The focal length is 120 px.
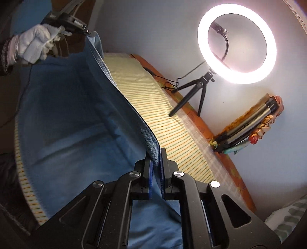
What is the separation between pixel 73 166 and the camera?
18.2 centimetres

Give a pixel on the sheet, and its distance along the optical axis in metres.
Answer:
(159, 109), 0.398 metres

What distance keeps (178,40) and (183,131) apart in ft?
1.175

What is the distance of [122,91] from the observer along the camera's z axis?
37.4cm

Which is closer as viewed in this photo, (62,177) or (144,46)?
(62,177)

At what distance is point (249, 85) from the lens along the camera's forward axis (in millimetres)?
331

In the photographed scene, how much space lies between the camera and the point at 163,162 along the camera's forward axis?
9.5 centimetres

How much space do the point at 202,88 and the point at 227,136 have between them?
0.201 metres

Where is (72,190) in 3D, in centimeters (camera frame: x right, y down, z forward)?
(-15.1, 12.2, 15.5)

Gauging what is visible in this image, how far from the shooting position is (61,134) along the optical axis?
19.8cm

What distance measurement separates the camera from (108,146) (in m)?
0.230

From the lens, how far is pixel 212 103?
1.502ft

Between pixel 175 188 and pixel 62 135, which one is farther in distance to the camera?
pixel 62 135

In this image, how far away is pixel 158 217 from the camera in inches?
7.22

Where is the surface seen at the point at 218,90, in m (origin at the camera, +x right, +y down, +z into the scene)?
(0.263, -0.138, 0.429)

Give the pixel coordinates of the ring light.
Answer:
(237, 43)

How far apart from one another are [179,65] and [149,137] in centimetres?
43.0

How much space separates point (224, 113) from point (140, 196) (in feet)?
1.621

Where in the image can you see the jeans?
[77, 119]

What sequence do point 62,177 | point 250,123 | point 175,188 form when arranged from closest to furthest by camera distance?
point 175,188 < point 62,177 < point 250,123
